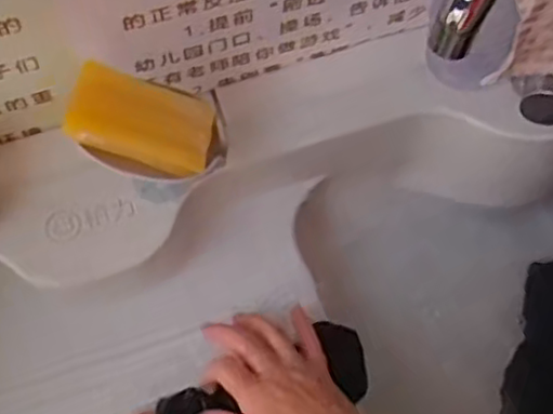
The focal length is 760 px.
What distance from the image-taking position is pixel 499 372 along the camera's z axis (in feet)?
2.334

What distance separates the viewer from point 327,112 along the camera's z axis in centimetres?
69.6

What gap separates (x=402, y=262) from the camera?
731mm

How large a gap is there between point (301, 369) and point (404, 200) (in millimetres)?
243

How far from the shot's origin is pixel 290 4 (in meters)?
0.608

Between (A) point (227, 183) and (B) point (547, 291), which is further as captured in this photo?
(B) point (547, 291)

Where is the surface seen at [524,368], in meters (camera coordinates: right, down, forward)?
(0.228, 0.148, 0.710)

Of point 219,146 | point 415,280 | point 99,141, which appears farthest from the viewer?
point 415,280

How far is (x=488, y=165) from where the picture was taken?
2.416ft

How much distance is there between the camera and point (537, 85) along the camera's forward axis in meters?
0.591

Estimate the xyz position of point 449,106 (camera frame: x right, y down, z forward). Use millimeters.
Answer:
(158, -92, 691)

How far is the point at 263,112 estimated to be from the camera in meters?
0.674

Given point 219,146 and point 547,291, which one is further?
point 547,291

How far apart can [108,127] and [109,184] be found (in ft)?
0.319

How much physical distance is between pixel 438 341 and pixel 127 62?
38.2 cm

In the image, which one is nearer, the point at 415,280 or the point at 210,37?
the point at 210,37

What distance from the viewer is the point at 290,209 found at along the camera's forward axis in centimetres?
67.6

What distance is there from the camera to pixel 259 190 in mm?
661

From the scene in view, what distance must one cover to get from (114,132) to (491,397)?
418mm

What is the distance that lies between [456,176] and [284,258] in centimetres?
20.4

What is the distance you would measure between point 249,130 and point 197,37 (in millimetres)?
101

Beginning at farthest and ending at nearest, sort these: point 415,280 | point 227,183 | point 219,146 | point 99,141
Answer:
point 415,280 > point 227,183 > point 219,146 > point 99,141

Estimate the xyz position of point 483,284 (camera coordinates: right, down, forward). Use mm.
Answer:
(200, 75, 741)
